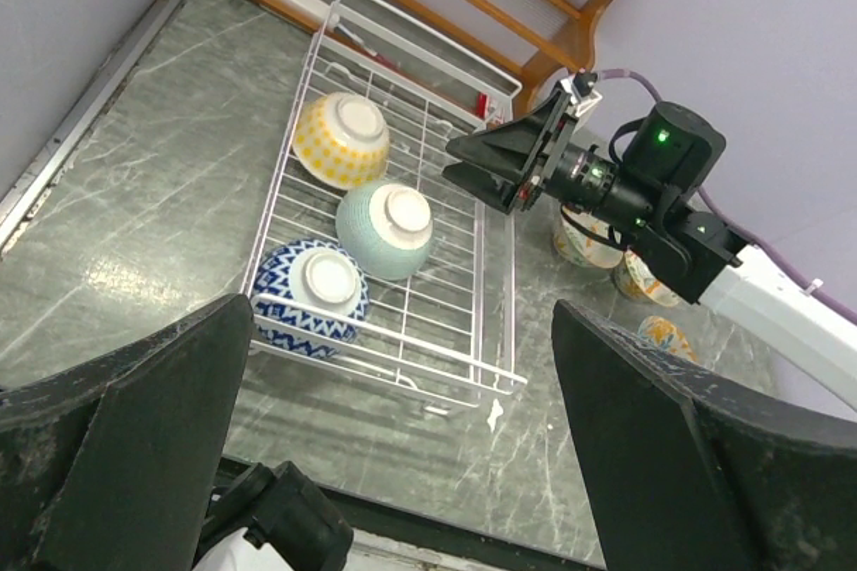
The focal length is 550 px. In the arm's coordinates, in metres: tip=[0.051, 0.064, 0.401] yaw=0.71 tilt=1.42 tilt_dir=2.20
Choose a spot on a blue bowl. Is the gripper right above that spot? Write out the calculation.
Blue bowl: pixel (385, 229)
Where the gripper would land: (164, 474)
Error right in the picture ≈ 0.147 m
Error up in the picture ≈ 0.234 m
Picture right, in the arm's axes = (cos(yaw), sin(yaw)) = (cos(0.71), sin(0.71)) = (0.758, 0.652)
Picture up, in the arm's axes = (-sin(yaw), cos(yaw)) = (-0.652, 0.758)
Move = error right · picture right + error up · picture up = 0.147 · (0.758, 0.652) + 0.234 · (-0.652, 0.758) = (-0.041, 0.273) m
Goal = tip + move = (0.051, 0.064) + (-0.041, 0.273) = (0.010, 0.337) m
Distance to move = √((-0.041)² + 0.273²) = 0.276 m
Lined up (within 0.02 m)? 0.276 ≥ 0.02, so no
